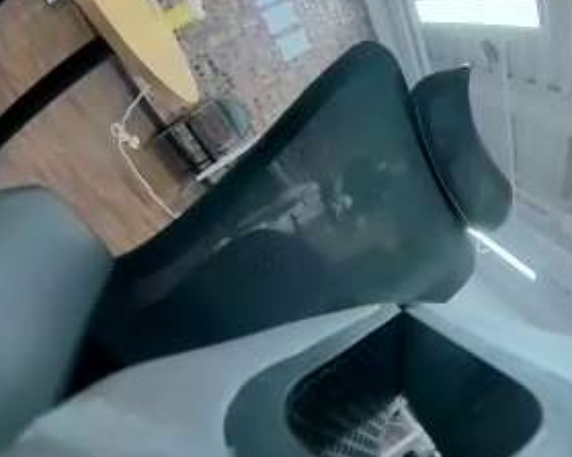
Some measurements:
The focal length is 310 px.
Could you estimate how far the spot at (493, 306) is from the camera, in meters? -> 3.364 m
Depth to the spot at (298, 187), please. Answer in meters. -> 0.402 m
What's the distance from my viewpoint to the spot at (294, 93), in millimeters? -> 2622 mm
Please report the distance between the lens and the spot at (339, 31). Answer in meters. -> 2.383 m
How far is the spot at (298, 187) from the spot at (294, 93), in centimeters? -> 249.4 cm
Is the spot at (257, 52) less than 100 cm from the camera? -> no
